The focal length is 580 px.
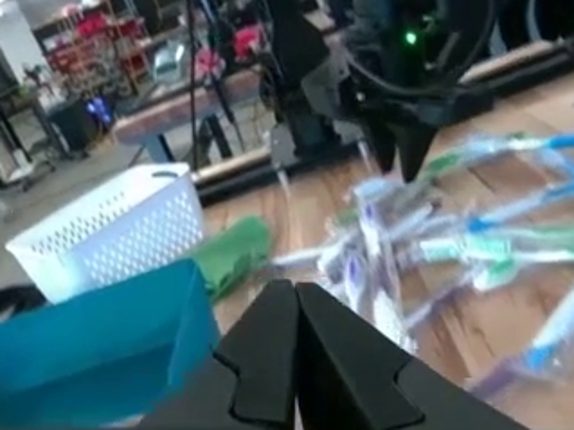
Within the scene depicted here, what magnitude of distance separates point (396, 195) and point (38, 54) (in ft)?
16.20

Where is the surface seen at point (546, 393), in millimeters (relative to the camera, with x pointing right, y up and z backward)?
(136, -94, -316)

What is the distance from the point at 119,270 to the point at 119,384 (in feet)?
0.51

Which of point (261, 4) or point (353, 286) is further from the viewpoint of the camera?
point (261, 4)

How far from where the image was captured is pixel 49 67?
190.19 inches

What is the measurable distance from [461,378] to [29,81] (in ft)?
17.01

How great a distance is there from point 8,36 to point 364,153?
4.85 metres

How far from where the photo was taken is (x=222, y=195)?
805mm

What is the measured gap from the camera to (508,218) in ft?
1.49

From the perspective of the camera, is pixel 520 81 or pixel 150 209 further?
pixel 520 81

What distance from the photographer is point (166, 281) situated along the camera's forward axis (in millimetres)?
480

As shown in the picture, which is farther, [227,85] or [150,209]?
[227,85]

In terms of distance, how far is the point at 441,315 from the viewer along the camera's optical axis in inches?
15.94

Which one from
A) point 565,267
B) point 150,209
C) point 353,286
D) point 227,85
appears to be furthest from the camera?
point 227,85

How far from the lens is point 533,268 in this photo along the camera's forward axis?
1.344ft

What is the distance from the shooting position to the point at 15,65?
476.9 centimetres

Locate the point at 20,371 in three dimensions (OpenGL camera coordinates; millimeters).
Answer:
(-241, -141, -507)

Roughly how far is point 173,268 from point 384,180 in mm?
249

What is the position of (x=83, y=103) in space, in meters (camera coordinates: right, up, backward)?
(-1.766, 0.968, -4.936)

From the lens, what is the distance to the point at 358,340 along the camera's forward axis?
0.264ft

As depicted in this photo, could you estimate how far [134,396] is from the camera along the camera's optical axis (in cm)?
44.5

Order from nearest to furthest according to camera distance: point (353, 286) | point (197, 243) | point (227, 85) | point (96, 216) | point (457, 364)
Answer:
1. point (457, 364)
2. point (353, 286)
3. point (197, 243)
4. point (96, 216)
5. point (227, 85)

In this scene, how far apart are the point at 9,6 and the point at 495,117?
495.7 cm
